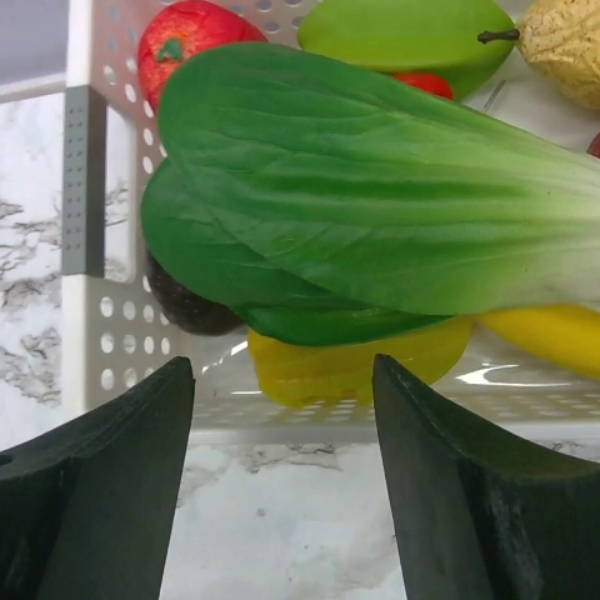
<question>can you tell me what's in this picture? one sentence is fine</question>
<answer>a robot gripper is reaching toward a pale plastic basket of fruit and vegetables, with a large leafy bok choy lying across the top.</answer>
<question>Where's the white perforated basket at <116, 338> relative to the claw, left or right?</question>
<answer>Left</answer>
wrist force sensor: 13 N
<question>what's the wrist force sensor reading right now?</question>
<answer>13 N</answer>
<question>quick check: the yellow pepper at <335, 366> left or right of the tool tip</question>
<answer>Right</answer>
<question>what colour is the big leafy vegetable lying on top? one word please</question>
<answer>green</answer>
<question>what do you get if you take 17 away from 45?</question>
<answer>45 minus 17 is 28.</answer>
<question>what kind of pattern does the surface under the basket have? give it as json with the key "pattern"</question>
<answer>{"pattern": "marbled"}</answer>
